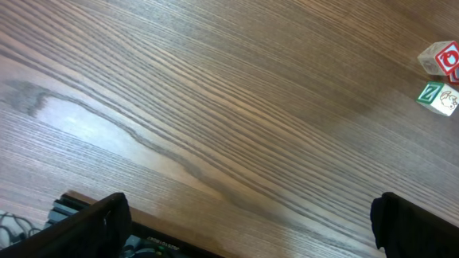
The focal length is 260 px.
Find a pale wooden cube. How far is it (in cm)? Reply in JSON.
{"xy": [439, 99], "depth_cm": 30.6}
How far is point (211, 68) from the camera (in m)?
0.32
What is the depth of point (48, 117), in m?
0.32
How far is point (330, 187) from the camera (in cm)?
35.9
